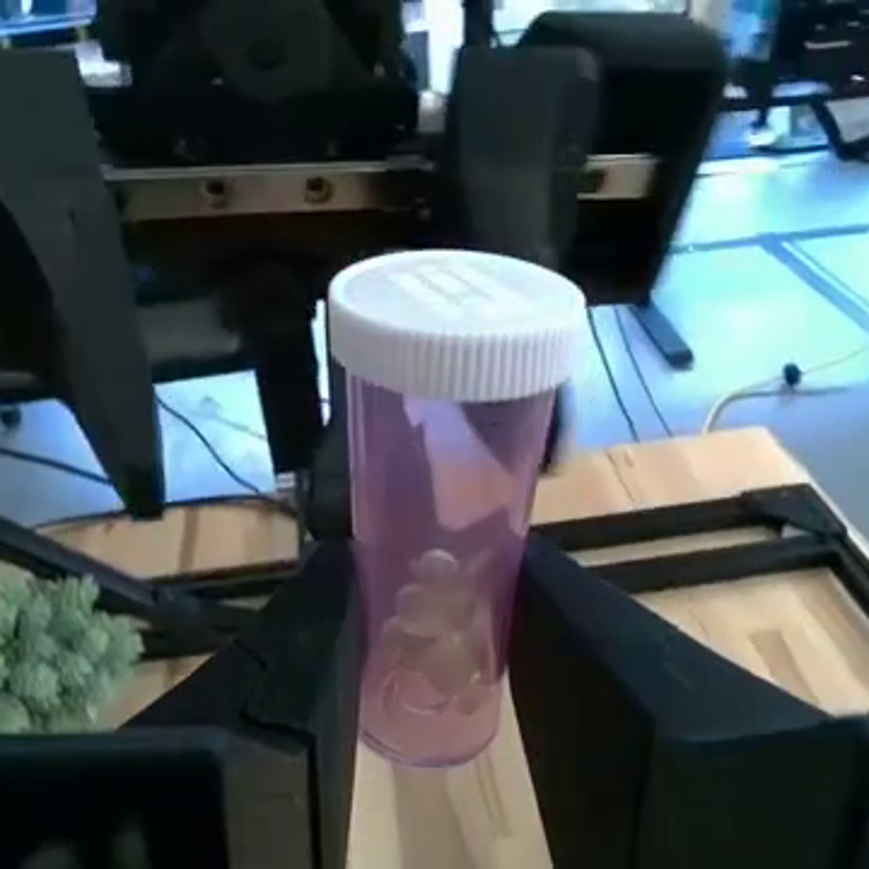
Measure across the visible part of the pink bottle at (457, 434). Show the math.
Physical size ≈ 6.8 cm
Opposite edges: (457, 252), (457, 761)
Size in the image = 761 - 252 = 509 px
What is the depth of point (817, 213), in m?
3.083
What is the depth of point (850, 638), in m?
0.568
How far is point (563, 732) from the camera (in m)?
0.079
